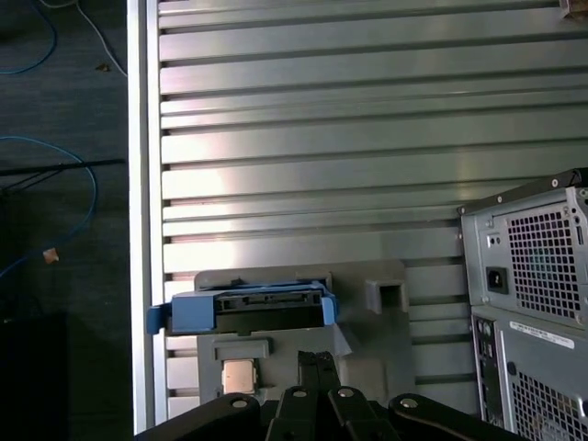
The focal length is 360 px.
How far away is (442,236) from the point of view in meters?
0.380

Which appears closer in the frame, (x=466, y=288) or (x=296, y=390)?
(x=296, y=390)

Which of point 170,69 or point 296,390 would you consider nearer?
point 296,390

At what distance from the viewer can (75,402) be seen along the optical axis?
115.7 centimetres

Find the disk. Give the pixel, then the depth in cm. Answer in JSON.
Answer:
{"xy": [249, 308], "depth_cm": 22.7}

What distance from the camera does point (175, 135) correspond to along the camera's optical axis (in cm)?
40.2

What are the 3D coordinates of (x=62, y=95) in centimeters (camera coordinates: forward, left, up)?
(128.4, 82.7, 46.3)

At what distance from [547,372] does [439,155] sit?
0.739ft

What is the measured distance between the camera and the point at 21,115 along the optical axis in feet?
4.205

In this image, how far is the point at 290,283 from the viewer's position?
359mm

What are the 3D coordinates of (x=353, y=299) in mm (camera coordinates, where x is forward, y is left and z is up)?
(371, -60, -77)

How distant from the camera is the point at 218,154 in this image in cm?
39.6

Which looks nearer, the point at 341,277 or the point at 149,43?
the point at 341,277

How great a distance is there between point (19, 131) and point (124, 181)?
0.441 metres

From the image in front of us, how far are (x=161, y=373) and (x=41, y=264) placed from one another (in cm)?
110.0

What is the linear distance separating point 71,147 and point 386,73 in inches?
49.01

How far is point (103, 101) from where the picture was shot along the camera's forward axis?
127.3cm

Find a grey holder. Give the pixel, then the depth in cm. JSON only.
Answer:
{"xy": [367, 325], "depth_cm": 36.8}

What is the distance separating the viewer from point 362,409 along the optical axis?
102 mm
